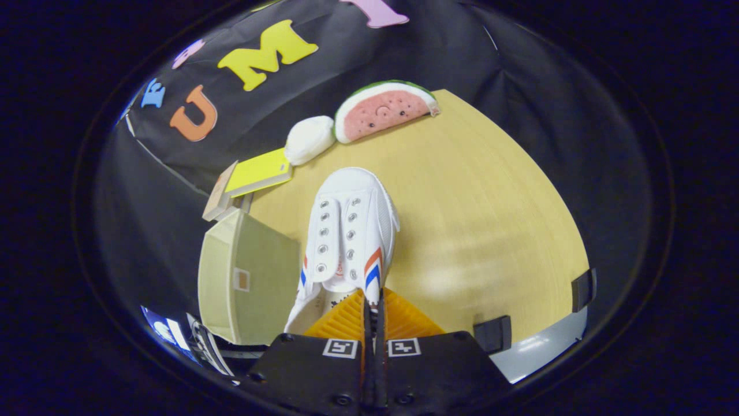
Q1. whats closer to the camera point (409, 242) or point (225, 202)
A1. point (409, 242)

Q2. Depth to the storage box near (248, 277), please. [centimeters] No need to be exact. Say it as you would aloud.
A2. twenty-three centimetres

Q3. Of point (423, 196) and point (383, 120), which lies nearer to the camera?
A3. point (423, 196)

Q4. From the storage box near (248, 277), how far is point (461, 221)? [centimeters] No need to be exact. Say it as you would aloud.
A4. thirty-six centimetres

Q5. How far apart are point (292, 201) and point (383, 120) in real space, point to point? [centimeters] No need to be exact. Say it as you would aloud.
A5. thirty-six centimetres

Q6. Tell me the distance between the camera and point (461, 221). [centimeters] No need to be exact. Say it as you would aloud.
A6. twenty-eight centimetres

Q7. distance point (409, 242) and point (423, 196)
[centimeters] No need to be exact. Say it as you would aloud.
A7. ten centimetres

